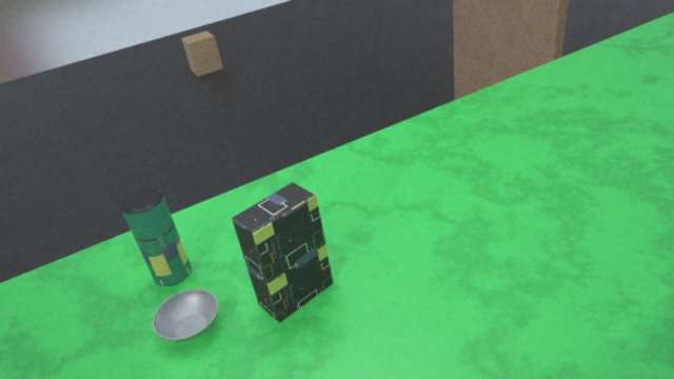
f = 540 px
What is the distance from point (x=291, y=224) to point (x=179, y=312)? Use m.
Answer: 0.20 m
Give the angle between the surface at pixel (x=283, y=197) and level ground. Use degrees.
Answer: 0 degrees
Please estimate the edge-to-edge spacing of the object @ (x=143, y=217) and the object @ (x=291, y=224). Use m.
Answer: 0.12 m
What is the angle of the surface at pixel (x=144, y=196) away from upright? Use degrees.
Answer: 90 degrees
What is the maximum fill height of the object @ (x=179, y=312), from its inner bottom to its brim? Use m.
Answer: 0.02 m
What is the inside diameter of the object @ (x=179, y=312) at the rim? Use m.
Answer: 0.08 m
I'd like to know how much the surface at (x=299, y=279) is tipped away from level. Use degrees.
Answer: 90 degrees
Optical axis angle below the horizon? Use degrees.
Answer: 35 degrees
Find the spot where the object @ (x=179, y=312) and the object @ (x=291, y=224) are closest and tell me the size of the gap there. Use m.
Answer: 0.05 m
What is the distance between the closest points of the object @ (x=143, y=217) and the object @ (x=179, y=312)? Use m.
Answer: 0.04 m
